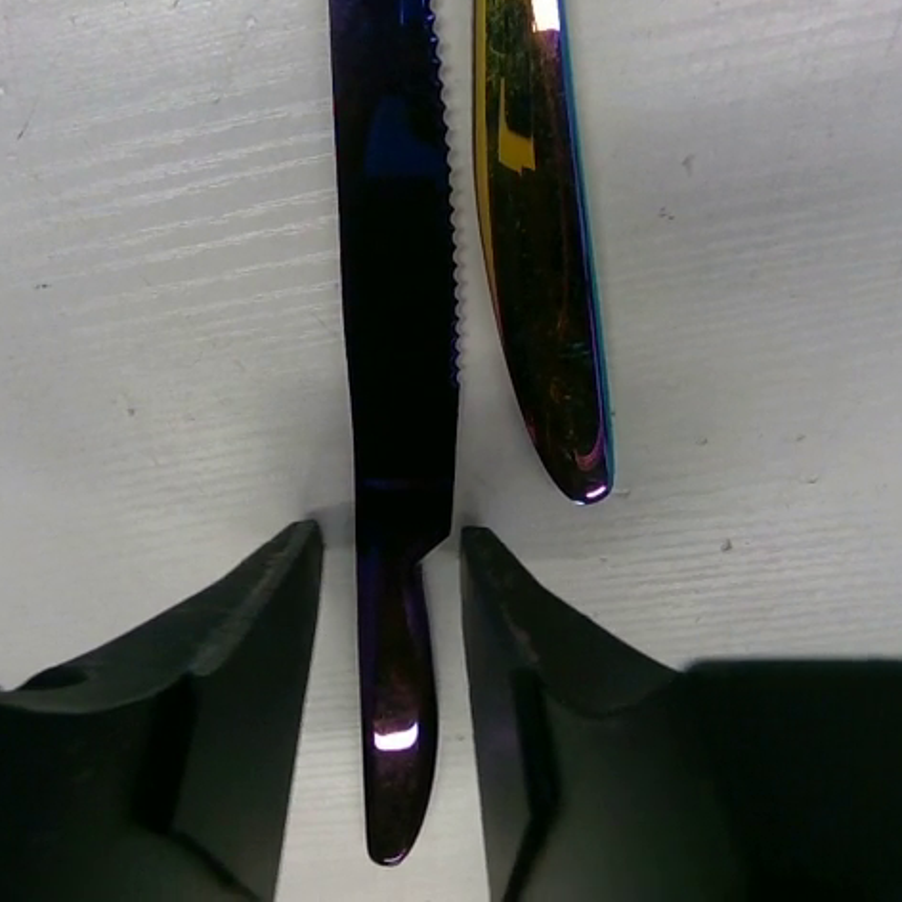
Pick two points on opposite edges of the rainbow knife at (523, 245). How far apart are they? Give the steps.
Real size ≈ 1.7 cm
Endpoints: (483, 250), (588, 238)
Size in the image = √((588 - 483)² + (250 - 238)²) = 106 px
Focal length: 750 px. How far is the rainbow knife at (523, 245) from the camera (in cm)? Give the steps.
Distance from the camera = focal length · real size / size in the image = 750 · 1.7 / 106 = 12.0 cm
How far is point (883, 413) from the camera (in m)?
0.134
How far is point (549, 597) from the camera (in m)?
0.103
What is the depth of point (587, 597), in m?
0.154
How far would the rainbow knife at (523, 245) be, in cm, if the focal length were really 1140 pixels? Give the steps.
Distance from the camera = focal length · real size / size in the image = 1140 · 1.7 / 106 = 18.3 cm
